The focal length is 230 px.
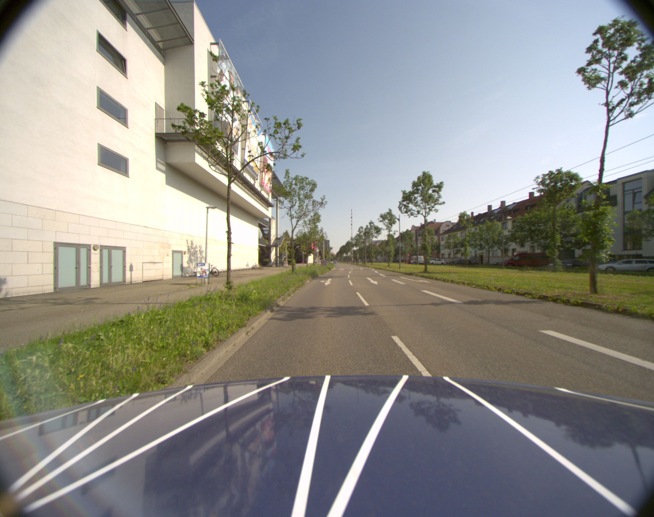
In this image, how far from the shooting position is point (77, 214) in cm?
1082

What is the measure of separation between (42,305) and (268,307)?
7.82 metres

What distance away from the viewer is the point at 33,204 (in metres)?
9.23

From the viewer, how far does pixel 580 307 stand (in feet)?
21.7

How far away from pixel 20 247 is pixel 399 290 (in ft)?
52.2

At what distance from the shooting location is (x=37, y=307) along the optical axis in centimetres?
755

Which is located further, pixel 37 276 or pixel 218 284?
pixel 218 284

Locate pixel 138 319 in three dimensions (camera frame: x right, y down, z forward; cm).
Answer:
(-436, 135, 528)

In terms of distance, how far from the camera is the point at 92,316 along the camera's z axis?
657 cm

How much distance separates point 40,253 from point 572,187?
33919mm

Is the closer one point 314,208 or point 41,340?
point 41,340

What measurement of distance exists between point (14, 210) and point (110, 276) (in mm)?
4623

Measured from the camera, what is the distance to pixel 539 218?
3223 cm

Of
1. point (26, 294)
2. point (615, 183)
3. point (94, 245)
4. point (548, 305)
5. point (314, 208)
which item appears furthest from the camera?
point (615, 183)

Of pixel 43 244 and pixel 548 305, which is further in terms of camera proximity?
pixel 43 244

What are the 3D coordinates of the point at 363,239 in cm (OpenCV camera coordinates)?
(919, -560, 5901)

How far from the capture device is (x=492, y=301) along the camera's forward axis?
849 centimetres

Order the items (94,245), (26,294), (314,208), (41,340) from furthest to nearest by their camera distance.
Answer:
(314,208) > (94,245) > (26,294) > (41,340)

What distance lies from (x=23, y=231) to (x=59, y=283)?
249 cm

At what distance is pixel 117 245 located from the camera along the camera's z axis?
42.2ft

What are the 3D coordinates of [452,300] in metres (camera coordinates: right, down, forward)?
(4.84, 1.52, 8.95)

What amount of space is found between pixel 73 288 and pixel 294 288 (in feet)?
33.3

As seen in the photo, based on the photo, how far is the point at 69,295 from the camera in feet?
33.1
